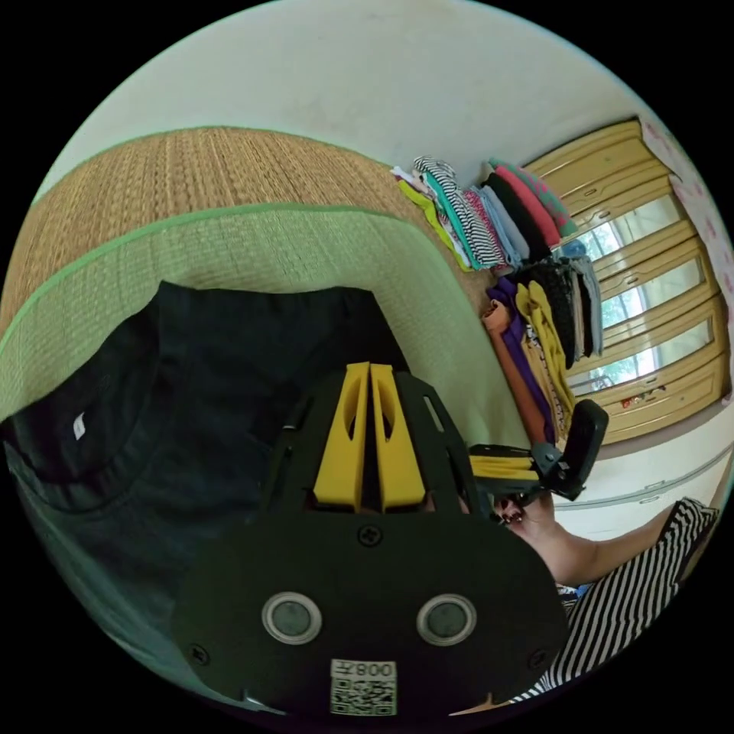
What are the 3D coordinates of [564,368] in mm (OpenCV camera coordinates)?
(448, -12, 376)

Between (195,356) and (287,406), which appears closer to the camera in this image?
(195,356)

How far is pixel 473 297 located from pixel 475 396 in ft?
0.841

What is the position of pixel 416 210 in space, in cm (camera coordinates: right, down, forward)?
(10.9, -38.6, 41.8)

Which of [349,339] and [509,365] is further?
[509,365]

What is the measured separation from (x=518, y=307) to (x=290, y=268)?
47.1 centimetres

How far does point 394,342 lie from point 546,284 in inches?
27.56

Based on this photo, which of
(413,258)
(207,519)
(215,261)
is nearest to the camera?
(207,519)

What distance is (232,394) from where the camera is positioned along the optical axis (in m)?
0.129

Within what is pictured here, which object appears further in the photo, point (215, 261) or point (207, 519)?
point (215, 261)

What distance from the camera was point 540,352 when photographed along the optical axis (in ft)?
1.252

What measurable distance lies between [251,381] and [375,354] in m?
0.118

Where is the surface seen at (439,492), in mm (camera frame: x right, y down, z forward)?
(22, 38, 62)

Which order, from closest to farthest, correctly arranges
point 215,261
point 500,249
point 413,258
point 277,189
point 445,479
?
point 445,479 → point 215,261 → point 277,189 → point 413,258 → point 500,249

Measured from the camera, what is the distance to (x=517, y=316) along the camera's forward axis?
0.380m

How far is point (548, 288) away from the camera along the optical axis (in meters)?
0.542

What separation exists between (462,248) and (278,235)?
1.432ft

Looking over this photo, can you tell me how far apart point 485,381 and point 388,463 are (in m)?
0.363

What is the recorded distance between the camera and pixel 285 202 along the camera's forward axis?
0.197 meters

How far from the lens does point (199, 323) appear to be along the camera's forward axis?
0.385 ft

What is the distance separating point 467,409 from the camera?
305 mm

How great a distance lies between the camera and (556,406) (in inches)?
15.83

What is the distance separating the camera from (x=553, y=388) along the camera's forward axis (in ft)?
1.292
